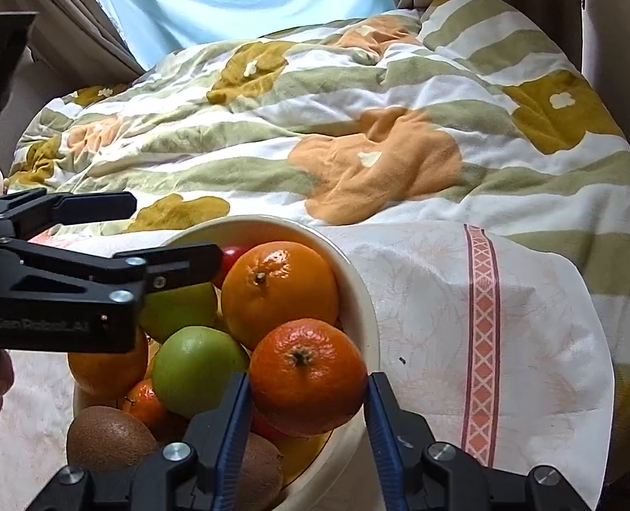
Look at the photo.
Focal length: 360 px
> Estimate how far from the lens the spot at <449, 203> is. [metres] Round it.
0.46 m.
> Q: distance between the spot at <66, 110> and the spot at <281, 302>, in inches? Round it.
57 in.
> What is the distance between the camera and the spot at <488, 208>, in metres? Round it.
0.42 m.
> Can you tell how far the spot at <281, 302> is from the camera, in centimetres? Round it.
16 cm.
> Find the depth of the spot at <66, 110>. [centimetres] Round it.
109 cm.
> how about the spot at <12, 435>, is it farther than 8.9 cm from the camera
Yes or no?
Yes.
